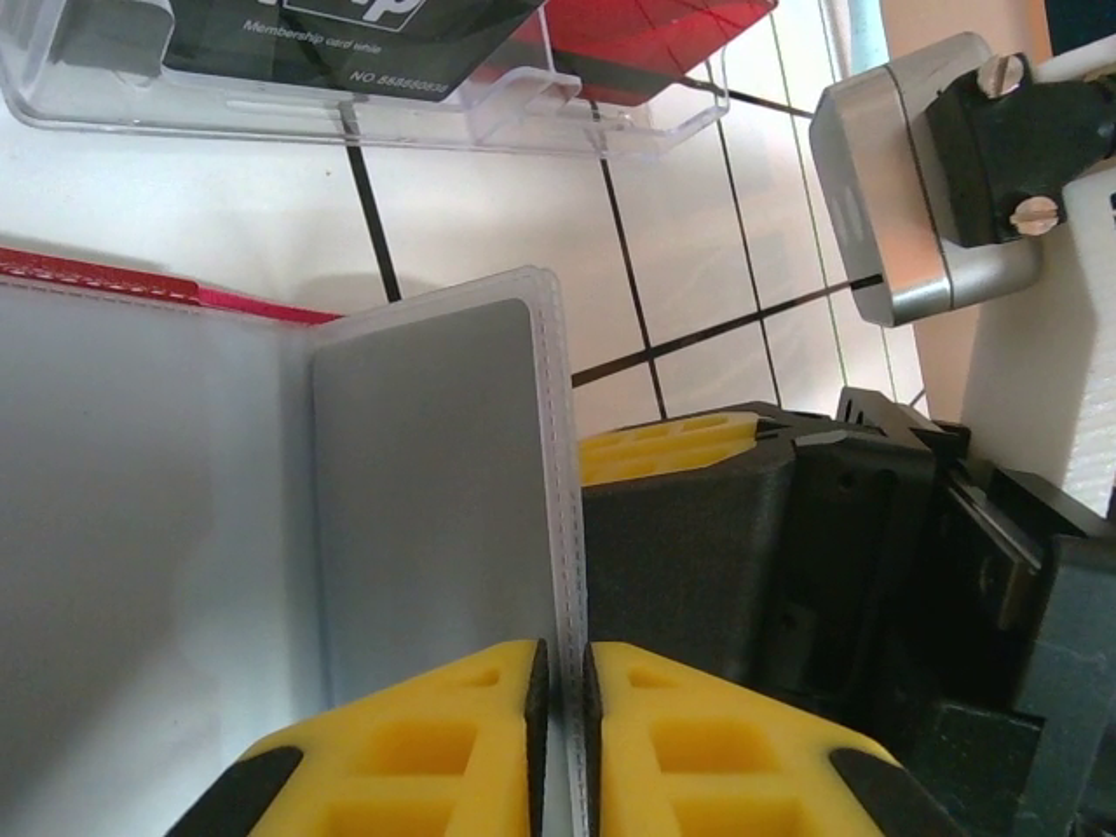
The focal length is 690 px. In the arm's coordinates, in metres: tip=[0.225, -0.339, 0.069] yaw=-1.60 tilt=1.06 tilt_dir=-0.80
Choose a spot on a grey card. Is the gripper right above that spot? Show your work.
Grey card: pixel (436, 471)
Going straight down, the gripper lands at: (434, 658)
Offset right in the picture: about -0.008 m
Offset up in the picture: about 0.028 m
Picture right, in the arm's axes = (cos(yaw), sin(yaw)) = (cos(-1.60), sin(-1.60)) = (-0.029, -1.000)
Picture up, in the arm's axes = (-sin(yaw), cos(yaw)) = (1.000, -0.029)
Move = offset right * picture right + offset up * picture up = -0.008 * (-0.029, -1.000) + 0.028 * (1.000, -0.029) = (0.028, 0.007) m
New position = tip + move = (0.225, -0.339) + (0.028, 0.007) = (0.253, -0.332) m
Distance to move = sqrt(0.028^2 + 0.007^2) = 0.029 m
Lined up (within 0.02 m)? 0.029 >= 0.02, so no
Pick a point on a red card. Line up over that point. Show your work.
Red card: pixel (646, 35)
Going straight down, the gripper lands at: (434, 658)
Offset right in the picture: about 0.064 m
Offset up in the picture: about 0.158 m
Picture right, in the arm's axes = (cos(yaw), sin(yaw)) = (cos(-1.60), sin(-1.60)) = (-0.029, -1.000)
Picture up, in the arm's axes = (-sin(yaw), cos(yaw)) = (1.000, -0.029)
Move = offset right * picture right + offset up * picture up = 0.064 * (-0.029, -1.000) + 0.158 * (1.000, -0.029) = (0.156, -0.069) m
New position = tip + move = (0.225, -0.339) + (0.156, -0.069) = (0.381, -0.408) m
Distance to move = sqrt(0.156^2 + (-0.069)^2) = 0.171 m
Lined up before the move (within 0.02 m)? 0.171 >= 0.02, so no
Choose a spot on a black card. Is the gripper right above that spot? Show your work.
Black card: pixel (332, 27)
Going straight down, the gripper lands at: (434, 658)
Offset right in the picture: about -0.021 m
Offset up in the picture: about 0.108 m
Picture right, in the arm's axes = (cos(yaw), sin(yaw)) = (cos(-1.60), sin(-1.60)) = (-0.029, -1.000)
Picture up, in the arm's axes = (-sin(yaw), cos(yaw)) = (1.000, -0.029)
Move = offset right * picture right + offset up * picture up = -0.021 * (-0.029, -1.000) + 0.108 * (1.000, -0.029) = (0.109, 0.018) m
New position = tip + move = (0.225, -0.339) + (0.109, 0.018) = (0.334, -0.321) m
Distance to move = sqrt(0.109^2 + 0.018^2) = 0.110 m
Lined up (within 0.02 m)? 0.110 >= 0.02, so no
